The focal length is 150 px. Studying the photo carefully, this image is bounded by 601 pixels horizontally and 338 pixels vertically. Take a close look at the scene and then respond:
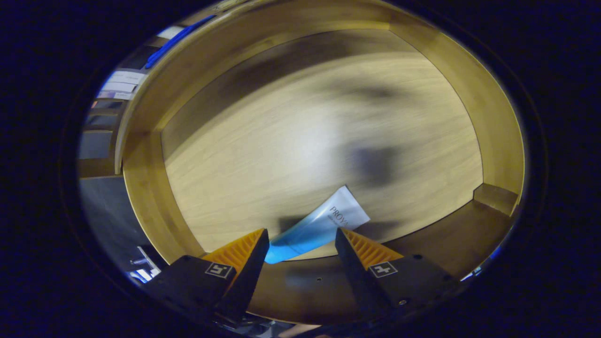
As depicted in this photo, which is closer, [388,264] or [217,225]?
[388,264]

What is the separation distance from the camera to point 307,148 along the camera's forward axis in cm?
14.3

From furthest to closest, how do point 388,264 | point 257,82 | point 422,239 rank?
point 257,82, point 422,239, point 388,264

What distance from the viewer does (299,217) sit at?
0.153 meters

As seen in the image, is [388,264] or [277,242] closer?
[388,264]

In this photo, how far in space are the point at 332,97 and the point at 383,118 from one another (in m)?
0.055

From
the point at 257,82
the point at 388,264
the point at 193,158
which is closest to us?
the point at 388,264

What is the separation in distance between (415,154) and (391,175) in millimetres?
37

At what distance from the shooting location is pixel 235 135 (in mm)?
159

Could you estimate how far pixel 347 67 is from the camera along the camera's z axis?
124 mm

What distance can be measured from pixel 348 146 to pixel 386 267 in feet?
0.387

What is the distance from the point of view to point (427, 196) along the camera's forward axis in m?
0.121

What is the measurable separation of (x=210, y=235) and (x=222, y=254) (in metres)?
0.148

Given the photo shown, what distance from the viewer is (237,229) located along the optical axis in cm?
17.2

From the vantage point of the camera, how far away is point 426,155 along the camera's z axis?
0.386 feet

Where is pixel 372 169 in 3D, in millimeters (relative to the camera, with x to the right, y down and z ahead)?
(64, -1, 132)

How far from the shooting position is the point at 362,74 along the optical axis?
0.399 ft

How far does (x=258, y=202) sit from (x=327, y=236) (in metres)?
0.087

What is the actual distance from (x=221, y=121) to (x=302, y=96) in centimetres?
10.6

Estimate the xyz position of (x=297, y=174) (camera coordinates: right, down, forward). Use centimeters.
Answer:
(-0.7, 0.4, 14.8)

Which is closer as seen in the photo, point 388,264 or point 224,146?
point 388,264

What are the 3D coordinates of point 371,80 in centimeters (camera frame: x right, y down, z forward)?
(7.2, -11.2, 12.0)

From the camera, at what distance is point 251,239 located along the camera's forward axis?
0.380 ft
